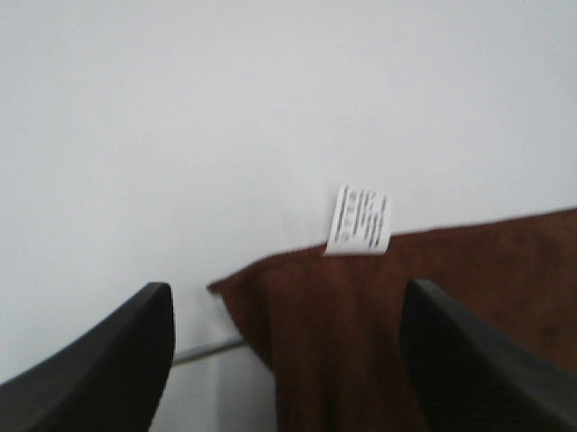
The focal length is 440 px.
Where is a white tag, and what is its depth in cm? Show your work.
Location: (361, 220)
Edge pixels: (355, 254), (368, 190)
Size in pixels = sqrt((368 - 355)**2 + (254 - 190)**2) = 65 px
True size ~ 3.0 cm
Distance = focal length * true size / size in pixels = 440 * 3.0 / 65 = 20.3 cm
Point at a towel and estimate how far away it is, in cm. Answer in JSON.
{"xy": [317, 315], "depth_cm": 18.8}
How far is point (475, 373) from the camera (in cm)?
8.1
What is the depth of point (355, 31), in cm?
32.1
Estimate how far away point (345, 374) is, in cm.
17.5
